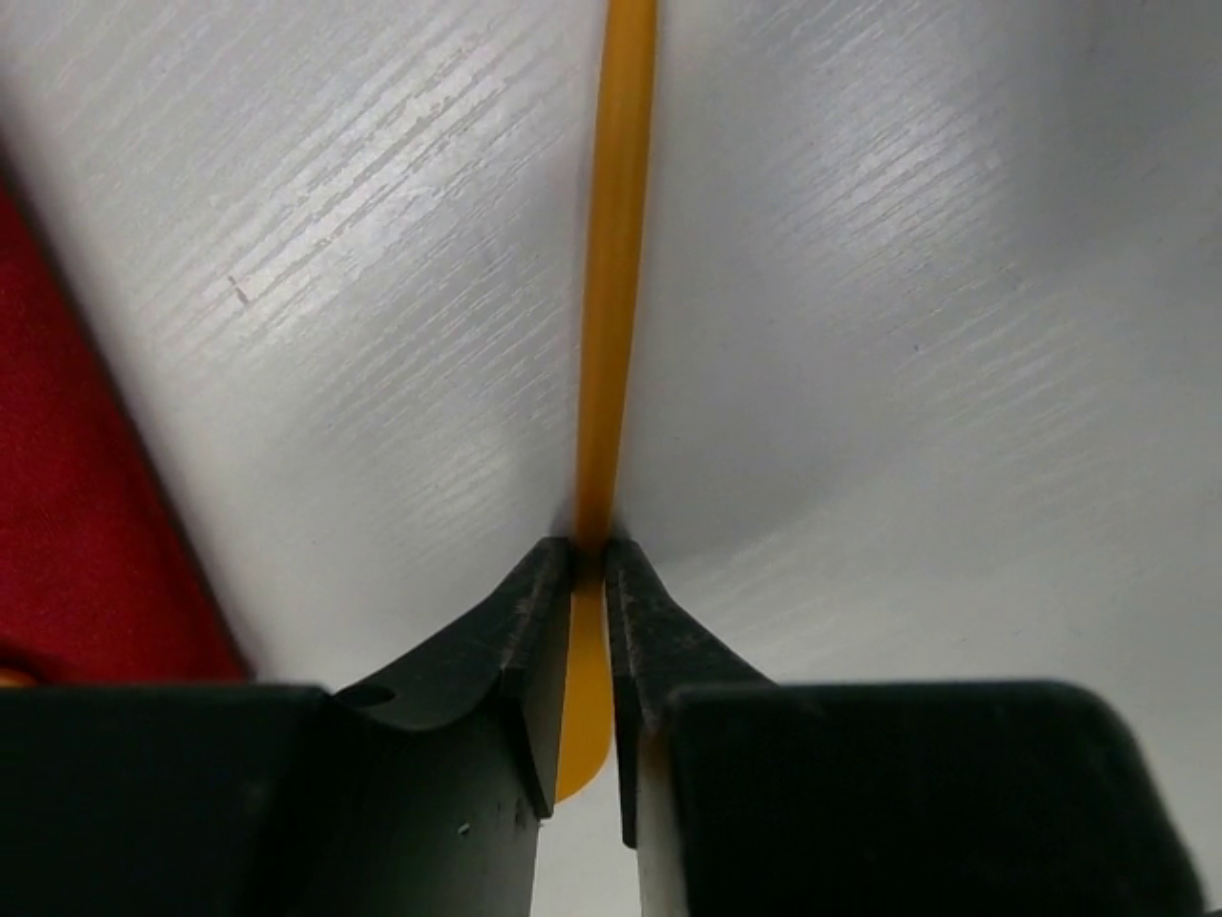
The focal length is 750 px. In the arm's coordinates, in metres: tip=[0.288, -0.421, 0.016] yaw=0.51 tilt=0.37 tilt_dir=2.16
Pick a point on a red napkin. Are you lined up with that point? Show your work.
Red napkin: at (104, 597)
Going straight down, the gripper lands at: (587, 550)
Gap right in the image ~ -0.088 m
Gap up in the image ~ 0.001 m
Image right, in the arm's axes = (cos(yaw), sin(yaw)) = (cos(0.51), sin(0.51)) = (0.873, 0.488)
Image up, in the arm's axes = (-sin(yaw), cos(yaw)) = (-0.488, 0.873)
Move = gap right * image right + gap up * image up = -0.088 * (0.873, 0.488) + 0.001 * (-0.488, 0.873) = (-0.077, -0.042) m
New position = tip + move = (0.288, -0.421) + (-0.077, -0.042) = (0.211, -0.463) m
Distance to move = sqrt((-0.077)**2 + (-0.042)**2) = 0.088 m
Lined up (within 0.02 m)? 0.088 >= 0.02, so no
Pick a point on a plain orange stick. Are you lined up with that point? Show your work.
Plain orange stick: at (631, 42)
Going straight down, the gripper lands at: (587, 550)
Gap right in the image ~ 0.009 m
Gap up in the image ~ 0.088 m
Image right, in the arm's axes = (cos(yaw), sin(yaw)) = (cos(0.51), sin(0.51)) = (0.873, 0.488)
Image up, in the arm's axes = (-sin(yaw), cos(yaw)) = (-0.488, 0.873)
Move = gap right * image right + gap up * image up = 0.009 * (0.873, 0.488) + 0.088 * (-0.488, 0.873) = (-0.035, 0.081) m
New position = tip + move = (0.288, -0.421) + (-0.035, 0.081) = (0.253, -0.340) m
Distance to move = sqrt((-0.035)**2 + 0.081**2) = 0.088 m
Lined up (within 0.02 m)? 0.088 >= 0.02, so no
